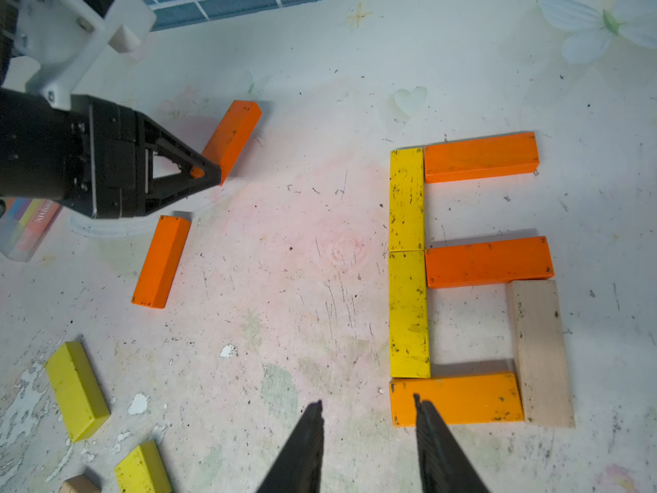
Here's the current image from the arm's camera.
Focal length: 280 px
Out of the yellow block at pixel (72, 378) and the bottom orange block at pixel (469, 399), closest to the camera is the bottom orange block.
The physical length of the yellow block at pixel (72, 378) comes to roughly 3.7 inches.
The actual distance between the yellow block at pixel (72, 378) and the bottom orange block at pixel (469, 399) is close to 14.5 inches.
